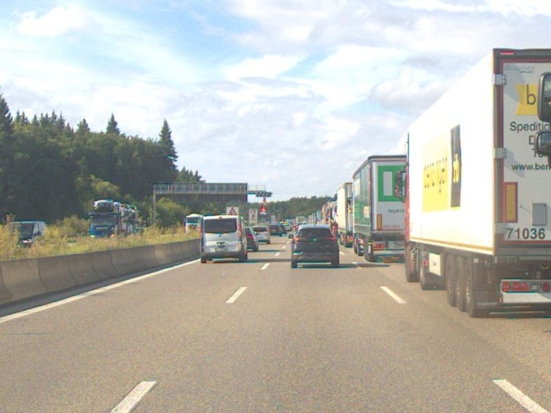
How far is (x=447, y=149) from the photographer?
2227 centimetres

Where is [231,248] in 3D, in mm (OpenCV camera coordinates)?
(-1840, 1700, 48532)

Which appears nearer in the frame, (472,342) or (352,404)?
(352,404)

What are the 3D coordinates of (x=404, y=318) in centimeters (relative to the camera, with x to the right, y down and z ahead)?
(214, 177, 1871)

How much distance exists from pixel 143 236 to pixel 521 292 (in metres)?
33.1

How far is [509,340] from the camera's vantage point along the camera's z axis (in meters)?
15.3

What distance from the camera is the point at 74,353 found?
14.0 metres

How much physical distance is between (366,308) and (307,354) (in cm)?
748

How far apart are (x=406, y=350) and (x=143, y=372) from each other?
3.62m

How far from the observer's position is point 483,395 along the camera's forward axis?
10.3 m

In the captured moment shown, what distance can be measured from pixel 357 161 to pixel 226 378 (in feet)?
108

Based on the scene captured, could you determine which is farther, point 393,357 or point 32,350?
point 32,350

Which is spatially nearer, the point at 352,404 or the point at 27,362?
the point at 352,404

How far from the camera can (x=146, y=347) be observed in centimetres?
1453

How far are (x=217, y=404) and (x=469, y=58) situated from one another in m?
8.24

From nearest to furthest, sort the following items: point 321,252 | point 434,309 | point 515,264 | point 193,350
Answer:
point 193,350 → point 515,264 → point 434,309 → point 321,252

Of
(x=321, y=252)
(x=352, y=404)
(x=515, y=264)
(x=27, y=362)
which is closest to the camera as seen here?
(x=352, y=404)

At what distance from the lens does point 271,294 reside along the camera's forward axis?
84.0ft

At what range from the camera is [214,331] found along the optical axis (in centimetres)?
1666

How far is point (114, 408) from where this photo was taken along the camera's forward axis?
9.55 metres

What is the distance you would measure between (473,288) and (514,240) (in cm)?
276

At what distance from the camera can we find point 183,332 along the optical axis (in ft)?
54.5

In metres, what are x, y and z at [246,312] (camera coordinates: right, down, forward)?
(-0.51, 1.80, 20.35)
